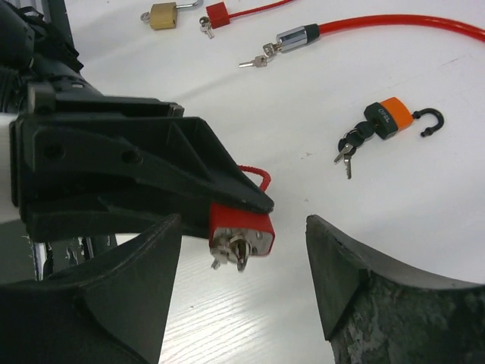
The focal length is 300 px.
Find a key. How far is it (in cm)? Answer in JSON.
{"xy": [206, 28], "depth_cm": 47.3}
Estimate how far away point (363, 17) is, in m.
0.431
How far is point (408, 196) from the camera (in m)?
0.345
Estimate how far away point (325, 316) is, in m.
0.118
